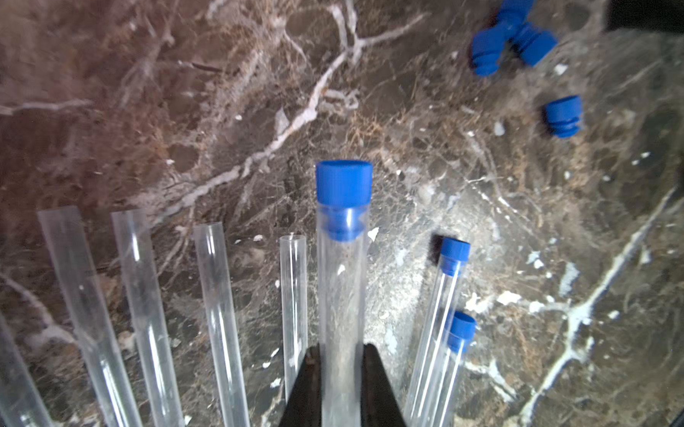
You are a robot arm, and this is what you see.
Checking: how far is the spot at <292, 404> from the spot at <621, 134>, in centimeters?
roughly 23.6 centimeters
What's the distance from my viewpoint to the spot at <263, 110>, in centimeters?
roughly 14.8 centimeters
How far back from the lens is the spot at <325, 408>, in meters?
roughly 0.082 meters
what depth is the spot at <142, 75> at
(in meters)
roughly 0.140 meters
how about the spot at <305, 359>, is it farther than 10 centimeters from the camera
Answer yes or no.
no
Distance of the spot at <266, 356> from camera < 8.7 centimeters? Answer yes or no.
no
